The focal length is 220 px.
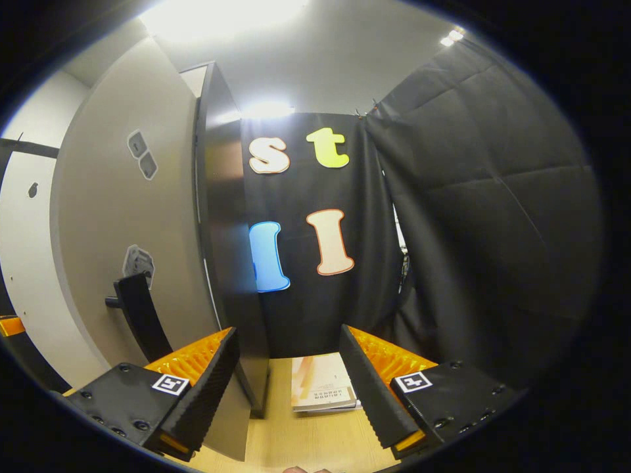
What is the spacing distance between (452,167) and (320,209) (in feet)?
1.913

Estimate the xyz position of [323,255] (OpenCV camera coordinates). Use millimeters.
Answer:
(36, 90, 882)

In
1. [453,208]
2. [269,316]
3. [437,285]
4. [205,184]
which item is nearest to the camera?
[205,184]

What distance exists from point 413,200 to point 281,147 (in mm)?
660

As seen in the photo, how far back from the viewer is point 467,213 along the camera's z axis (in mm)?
518

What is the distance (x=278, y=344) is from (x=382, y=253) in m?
0.660

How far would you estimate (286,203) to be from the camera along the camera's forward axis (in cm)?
87.9

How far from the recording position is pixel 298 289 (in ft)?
2.740

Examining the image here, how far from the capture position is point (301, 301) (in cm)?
83.2

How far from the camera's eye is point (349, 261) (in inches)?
35.54

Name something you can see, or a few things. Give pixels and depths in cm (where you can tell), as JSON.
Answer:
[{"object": "book", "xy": [323, 392], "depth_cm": 42.6}, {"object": "dark bar handle", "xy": [140, 315]}]

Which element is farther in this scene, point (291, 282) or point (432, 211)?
point (291, 282)

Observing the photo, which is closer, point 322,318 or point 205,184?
point 205,184

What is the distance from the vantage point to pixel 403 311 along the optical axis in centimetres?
85.0

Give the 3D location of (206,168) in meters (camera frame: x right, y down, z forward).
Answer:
(-0.175, -0.130, 0.292)

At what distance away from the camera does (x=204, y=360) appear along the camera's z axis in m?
0.083

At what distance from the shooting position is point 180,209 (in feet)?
0.783

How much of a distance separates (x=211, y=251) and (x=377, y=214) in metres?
0.808
